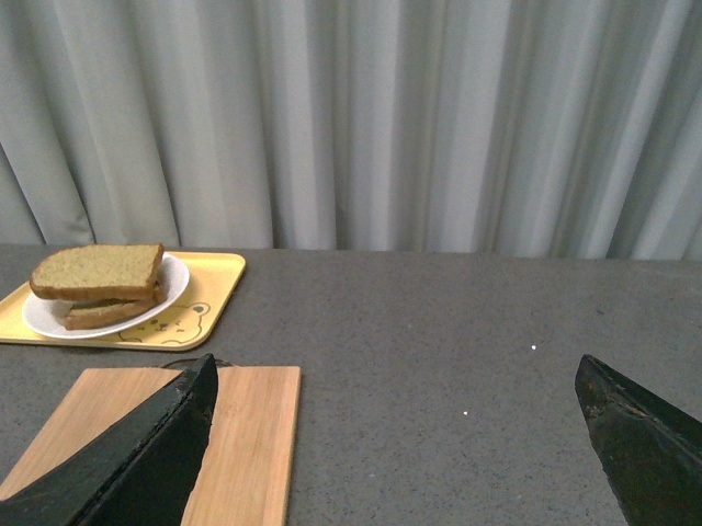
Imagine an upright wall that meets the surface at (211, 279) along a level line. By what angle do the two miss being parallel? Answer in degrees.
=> 89
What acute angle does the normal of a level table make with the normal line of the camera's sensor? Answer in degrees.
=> 61
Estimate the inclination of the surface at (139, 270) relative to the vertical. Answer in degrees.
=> 86
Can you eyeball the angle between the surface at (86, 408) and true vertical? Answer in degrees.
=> 89
